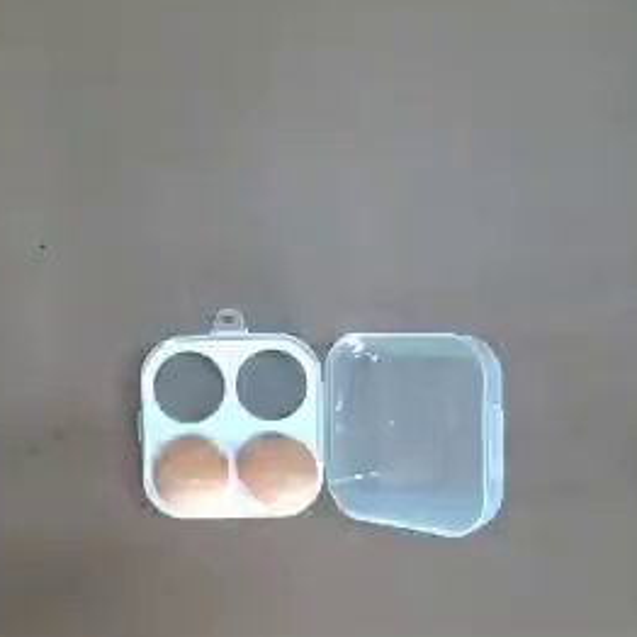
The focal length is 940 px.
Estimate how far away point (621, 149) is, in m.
0.55
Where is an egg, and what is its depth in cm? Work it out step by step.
Pixel: (278, 468)
Opposite edges: (249, 441), (311, 503)
Size in pixels = sqrt((311 - 249)^2 + (503 - 441)^2) = 88 px
True size ≈ 4.9 cm
Distance from the camera = focal length * true size / size in pixels = 940 * 4.9 / 88 = 52.3 cm
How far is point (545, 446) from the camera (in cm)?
56.3
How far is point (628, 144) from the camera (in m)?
0.55
